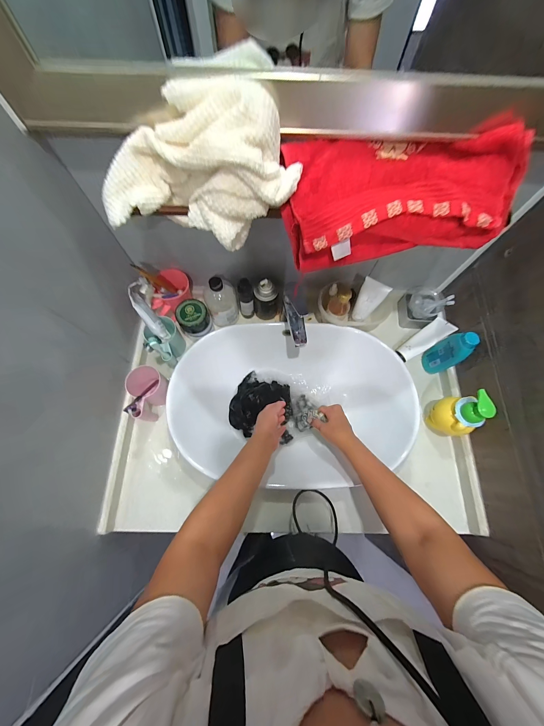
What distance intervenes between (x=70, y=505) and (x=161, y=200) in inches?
21.55

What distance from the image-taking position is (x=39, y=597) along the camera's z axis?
416 millimetres

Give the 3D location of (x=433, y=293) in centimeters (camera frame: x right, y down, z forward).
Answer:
(43.8, -18.9, 71.5)

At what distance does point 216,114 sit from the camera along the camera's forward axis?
12.35 inches

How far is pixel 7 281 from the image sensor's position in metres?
0.346

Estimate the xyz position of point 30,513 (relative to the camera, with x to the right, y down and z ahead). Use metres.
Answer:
(-0.380, 0.236, 0.414)

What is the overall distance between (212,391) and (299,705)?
0.560 m

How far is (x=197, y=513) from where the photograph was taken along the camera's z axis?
0.369 metres

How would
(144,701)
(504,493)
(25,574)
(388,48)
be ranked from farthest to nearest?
(388,48) → (504,493) → (25,574) → (144,701)

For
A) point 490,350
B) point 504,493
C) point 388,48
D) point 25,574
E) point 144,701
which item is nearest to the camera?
point 144,701

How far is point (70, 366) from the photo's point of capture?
47.9 cm

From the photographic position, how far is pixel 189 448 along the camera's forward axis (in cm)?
60.4

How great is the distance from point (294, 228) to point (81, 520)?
64.6 centimetres

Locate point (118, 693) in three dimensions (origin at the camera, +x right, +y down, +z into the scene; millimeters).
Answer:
(-100, 216, 172)

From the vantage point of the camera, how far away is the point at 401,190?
37.1 centimetres

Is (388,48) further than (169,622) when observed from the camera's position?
Yes

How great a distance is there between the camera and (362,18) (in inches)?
25.20

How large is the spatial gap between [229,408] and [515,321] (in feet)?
2.114

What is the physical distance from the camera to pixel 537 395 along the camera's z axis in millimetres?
456

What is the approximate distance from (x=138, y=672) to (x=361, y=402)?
2.033ft

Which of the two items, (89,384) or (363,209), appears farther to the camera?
(89,384)

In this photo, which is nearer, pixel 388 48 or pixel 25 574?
pixel 25 574

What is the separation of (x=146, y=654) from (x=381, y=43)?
8.411ft
